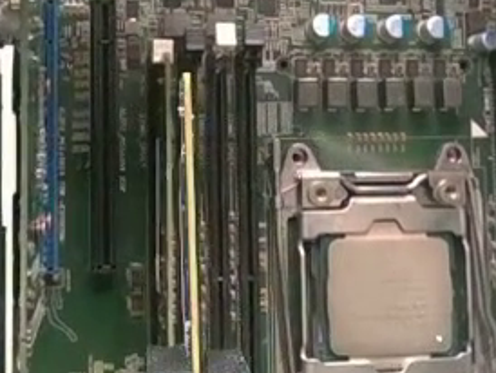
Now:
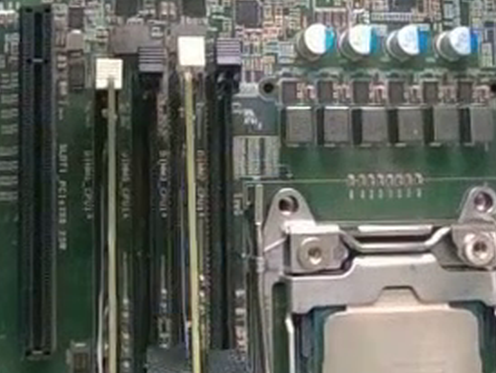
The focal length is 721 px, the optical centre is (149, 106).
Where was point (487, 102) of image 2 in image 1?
[458, 76]
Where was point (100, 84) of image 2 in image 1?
[156, 59]
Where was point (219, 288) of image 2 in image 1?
[246, 221]
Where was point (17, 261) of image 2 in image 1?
[88, 199]
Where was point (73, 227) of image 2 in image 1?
[130, 173]
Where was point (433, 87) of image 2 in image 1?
[414, 64]
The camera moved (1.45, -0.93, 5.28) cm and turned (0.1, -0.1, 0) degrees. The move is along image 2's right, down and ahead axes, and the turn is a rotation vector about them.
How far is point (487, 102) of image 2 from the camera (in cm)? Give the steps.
Same point in image 1: (458, 76)
Lens distortion: small
Without the rotation = (458, 76) rotated by (-0.1, 0.1, 0) degrees = (459, 77)
Disparity in x = 459 - 487 = -28 px
Pixels from centre = 459 - 149 = 310 px
Depth = (focal length * move right - pixels from centre * move ahead) / disparity = (721 * 1.45 - 310 * 5.28) / (-28) = (1045.45 - 1636.8) / (-28) = -591.35 / (-28) = 21.1 cm
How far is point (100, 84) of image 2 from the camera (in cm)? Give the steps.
Same point in image 1: (156, 59)
Lens distortion: small
Without the rotation = (156, 59) rotated by (-0.1, 0.1, 0) degrees = (157, 60)
Disparity in x = 157 - 100 = 57 px
Pixels from centre = 157 - 149 = 8 px
Depth = (focal length * move right - pixels from centre * move ahead) / disparity = (721 * 1.45 - 8 * 5.28) / 57 = (1045.45 - 42.24) / 57 = 1003.21 / 57 = 17.6 cm
